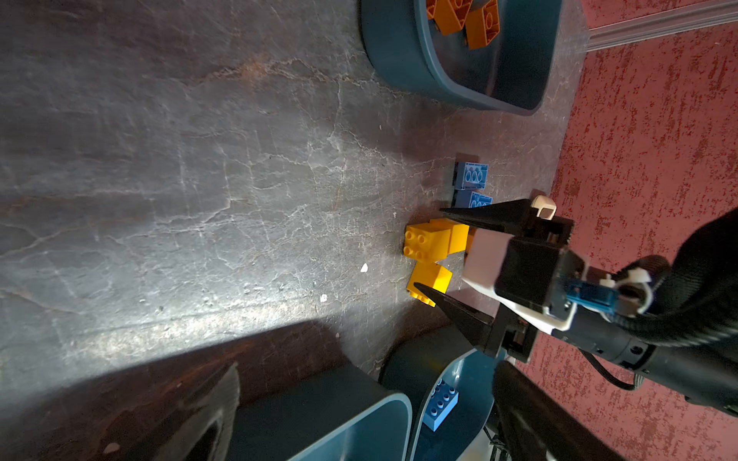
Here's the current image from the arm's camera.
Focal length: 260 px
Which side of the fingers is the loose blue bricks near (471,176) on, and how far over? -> Right by 13.9 cm
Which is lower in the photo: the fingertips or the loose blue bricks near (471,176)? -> The fingertips
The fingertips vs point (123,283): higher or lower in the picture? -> Lower
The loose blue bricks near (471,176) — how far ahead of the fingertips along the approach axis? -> ~26.3 cm
